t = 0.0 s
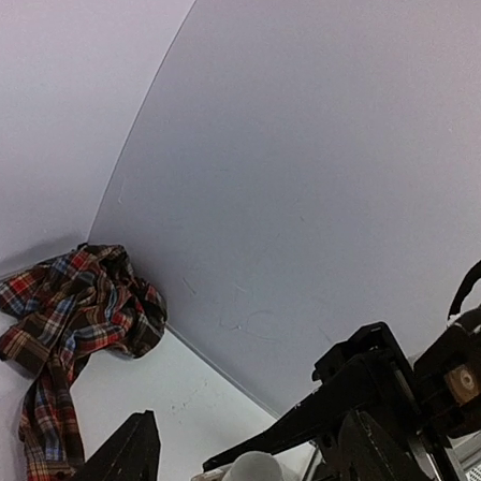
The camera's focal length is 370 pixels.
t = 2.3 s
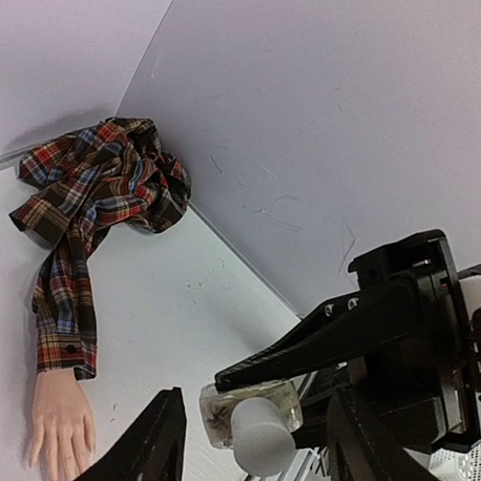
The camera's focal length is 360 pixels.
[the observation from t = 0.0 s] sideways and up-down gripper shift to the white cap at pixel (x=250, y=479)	0 centimeters left, 4 centimeters down.
